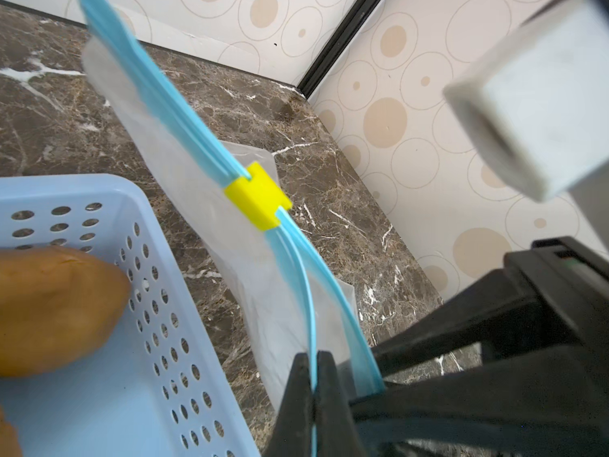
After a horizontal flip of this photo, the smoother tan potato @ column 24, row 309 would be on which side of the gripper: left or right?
right
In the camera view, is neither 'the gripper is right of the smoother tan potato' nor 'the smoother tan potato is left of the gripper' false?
yes
